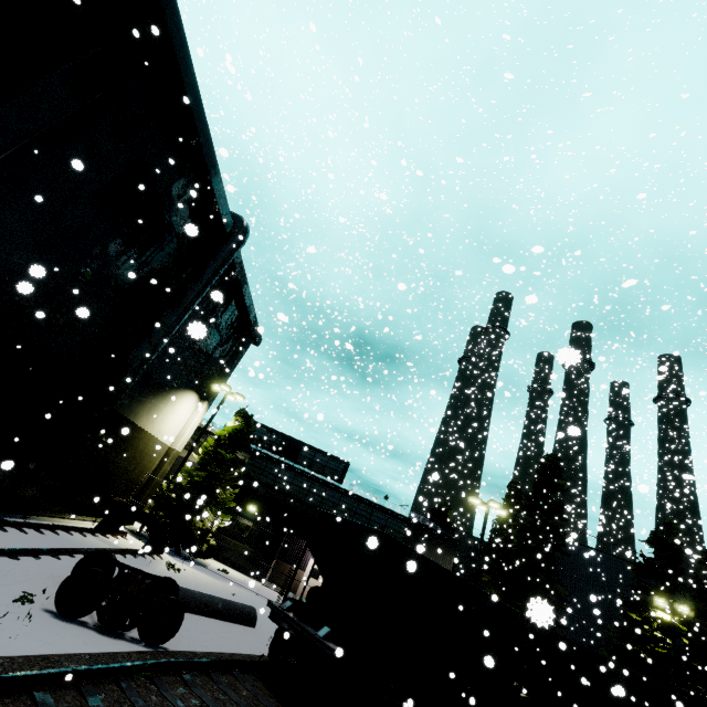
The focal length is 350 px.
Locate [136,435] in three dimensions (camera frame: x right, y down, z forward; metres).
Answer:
(-12.41, 4.70, 20.20)

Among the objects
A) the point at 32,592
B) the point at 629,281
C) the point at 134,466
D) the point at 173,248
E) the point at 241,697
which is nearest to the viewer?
the point at 629,281

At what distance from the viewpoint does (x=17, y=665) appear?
5.73m

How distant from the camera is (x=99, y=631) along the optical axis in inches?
317

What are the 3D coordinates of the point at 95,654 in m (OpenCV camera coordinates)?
(-5.19, 6.06, 7.12)

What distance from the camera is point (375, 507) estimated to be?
26984mm

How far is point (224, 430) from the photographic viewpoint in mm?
25188

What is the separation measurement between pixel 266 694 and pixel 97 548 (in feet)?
28.3

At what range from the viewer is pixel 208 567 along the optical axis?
21078mm

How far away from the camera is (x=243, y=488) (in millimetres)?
26719

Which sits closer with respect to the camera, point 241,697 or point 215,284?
point 241,697

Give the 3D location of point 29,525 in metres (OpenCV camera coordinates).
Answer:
(-11.29, 5.98, 12.31)

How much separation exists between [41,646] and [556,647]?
2078cm

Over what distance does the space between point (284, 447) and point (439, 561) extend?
1519 cm

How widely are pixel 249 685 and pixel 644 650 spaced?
109 ft

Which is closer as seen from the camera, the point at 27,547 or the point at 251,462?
the point at 27,547

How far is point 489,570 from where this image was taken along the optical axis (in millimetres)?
33125

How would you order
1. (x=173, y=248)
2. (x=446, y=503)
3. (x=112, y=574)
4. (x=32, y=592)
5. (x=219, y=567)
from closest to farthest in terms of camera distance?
(x=32, y=592) → (x=112, y=574) → (x=173, y=248) → (x=219, y=567) → (x=446, y=503)

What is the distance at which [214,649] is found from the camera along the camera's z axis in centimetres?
1010

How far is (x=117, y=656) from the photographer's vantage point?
7.35m

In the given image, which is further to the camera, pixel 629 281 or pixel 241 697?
pixel 241 697

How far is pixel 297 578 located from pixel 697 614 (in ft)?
109

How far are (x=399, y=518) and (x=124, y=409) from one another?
20008 mm
